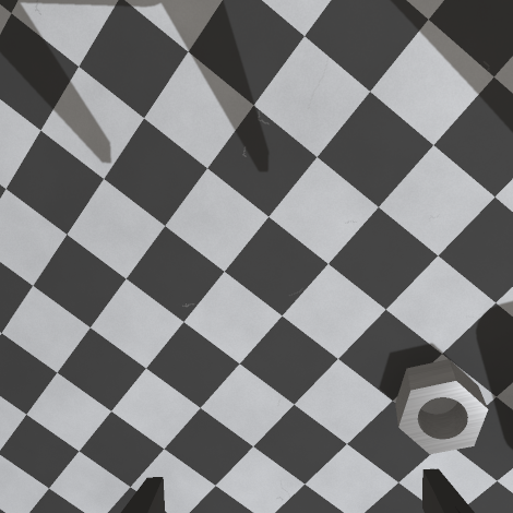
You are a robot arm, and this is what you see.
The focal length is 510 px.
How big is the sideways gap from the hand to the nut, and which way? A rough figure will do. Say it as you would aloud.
Eight centimetres to the right
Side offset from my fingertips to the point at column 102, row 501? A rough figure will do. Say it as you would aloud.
Twelve centimetres to the left
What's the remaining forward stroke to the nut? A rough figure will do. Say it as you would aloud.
Thirteen centimetres
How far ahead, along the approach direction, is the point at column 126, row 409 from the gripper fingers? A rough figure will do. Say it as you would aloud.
Sixteen centimetres
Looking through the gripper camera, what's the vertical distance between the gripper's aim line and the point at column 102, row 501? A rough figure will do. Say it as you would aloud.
Twelve centimetres down
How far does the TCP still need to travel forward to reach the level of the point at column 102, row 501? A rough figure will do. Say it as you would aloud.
Eighteen centimetres
